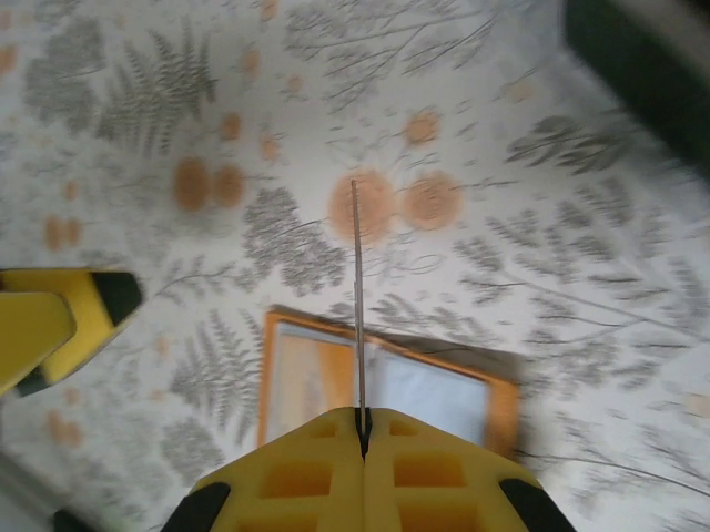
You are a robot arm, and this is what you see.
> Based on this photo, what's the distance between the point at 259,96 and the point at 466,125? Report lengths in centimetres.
around 14.0 centimeters
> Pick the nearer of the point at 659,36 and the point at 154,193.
the point at 659,36
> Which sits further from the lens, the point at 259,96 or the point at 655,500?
the point at 259,96
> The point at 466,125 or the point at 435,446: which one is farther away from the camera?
the point at 466,125
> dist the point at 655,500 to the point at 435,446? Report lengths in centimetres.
around 16.4 centimeters
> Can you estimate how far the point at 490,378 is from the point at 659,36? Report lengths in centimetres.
around 15.7 centimeters
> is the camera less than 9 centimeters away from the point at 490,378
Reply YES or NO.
NO
